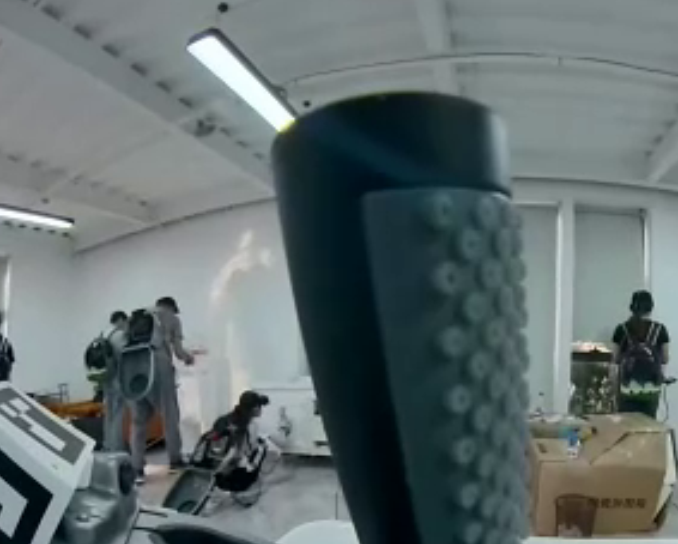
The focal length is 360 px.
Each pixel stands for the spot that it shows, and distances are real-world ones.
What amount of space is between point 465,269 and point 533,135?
13.414 feet

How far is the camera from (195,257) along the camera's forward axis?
17.518 ft

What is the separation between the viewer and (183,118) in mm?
3300

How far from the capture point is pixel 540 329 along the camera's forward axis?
11.651 feet

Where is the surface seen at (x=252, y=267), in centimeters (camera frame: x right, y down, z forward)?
(-108.6, -7.8, 492.4)

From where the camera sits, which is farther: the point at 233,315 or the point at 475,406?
the point at 233,315

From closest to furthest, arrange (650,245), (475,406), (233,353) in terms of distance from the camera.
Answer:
1. (475,406)
2. (650,245)
3. (233,353)

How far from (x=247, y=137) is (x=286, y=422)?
9.799 ft

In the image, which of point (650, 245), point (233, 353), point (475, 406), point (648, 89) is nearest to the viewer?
point (475, 406)

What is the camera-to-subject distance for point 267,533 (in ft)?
6.996

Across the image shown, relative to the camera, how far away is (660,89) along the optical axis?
2263 mm

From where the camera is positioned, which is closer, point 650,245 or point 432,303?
point 432,303

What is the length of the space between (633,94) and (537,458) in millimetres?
3067

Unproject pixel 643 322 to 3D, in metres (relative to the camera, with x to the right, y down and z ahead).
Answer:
(2.634, 0.270, 2.491)

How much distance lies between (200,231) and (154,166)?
1074 mm

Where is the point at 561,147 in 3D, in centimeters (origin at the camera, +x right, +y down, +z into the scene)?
(219.4, -146.5, 348.2)

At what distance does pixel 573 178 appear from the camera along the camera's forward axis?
350.7cm

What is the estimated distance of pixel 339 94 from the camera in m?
3.362

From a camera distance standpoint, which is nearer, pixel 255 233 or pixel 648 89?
pixel 648 89

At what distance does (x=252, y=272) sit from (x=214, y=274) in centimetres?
60.7

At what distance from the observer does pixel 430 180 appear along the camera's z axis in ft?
0.224

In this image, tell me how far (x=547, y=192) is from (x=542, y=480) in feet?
10.615

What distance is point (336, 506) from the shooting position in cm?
250.9
